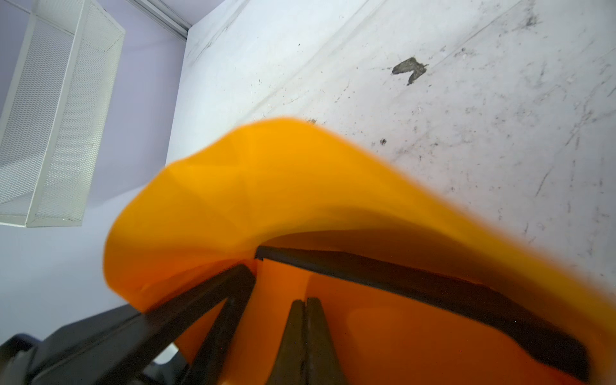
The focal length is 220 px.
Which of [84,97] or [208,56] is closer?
[84,97]

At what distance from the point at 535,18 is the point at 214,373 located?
1.026 feet

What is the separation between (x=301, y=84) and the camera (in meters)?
0.30

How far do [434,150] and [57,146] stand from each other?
18.54 inches

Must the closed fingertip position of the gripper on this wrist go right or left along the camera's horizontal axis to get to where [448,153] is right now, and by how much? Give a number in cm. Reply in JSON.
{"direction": "right", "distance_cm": 12.7}

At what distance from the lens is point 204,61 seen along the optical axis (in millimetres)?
478

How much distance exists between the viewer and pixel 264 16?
1.235 feet

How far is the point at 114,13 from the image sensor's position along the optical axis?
0.47m

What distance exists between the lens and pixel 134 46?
498 mm

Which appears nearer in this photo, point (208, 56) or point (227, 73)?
point (227, 73)

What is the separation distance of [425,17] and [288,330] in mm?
283

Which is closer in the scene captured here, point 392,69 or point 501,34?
point 501,34

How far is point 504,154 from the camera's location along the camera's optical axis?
0.551 feet

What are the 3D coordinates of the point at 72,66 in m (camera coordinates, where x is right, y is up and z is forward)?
(-0.329, 0.158, 0.306)

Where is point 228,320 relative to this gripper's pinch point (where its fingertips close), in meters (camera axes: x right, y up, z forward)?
(-0.037, -0.012, 0.013)

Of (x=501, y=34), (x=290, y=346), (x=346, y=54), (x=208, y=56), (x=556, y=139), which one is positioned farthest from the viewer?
(x=208, y=56)

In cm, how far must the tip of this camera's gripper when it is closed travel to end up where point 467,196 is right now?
16.3

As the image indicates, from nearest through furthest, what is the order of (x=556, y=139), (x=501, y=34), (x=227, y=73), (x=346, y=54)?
(x=556, y=139)
(x=501, y=34)
(x=346, y=54)
(x=227, y=73)

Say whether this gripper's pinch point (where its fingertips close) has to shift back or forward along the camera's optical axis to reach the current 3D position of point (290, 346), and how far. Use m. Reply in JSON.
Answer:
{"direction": "back", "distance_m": 0.027}

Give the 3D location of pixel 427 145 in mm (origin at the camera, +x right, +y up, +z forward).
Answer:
(114, 35, 200)

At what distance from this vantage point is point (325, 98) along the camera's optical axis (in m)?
0.27

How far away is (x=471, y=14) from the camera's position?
0.20 meters

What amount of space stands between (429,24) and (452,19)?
0.02 m

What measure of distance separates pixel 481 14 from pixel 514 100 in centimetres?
8.3

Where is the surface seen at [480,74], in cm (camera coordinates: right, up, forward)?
(15.1, 8.9, 18.5)

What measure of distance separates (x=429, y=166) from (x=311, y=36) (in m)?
0.24

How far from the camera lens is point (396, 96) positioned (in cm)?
22.3
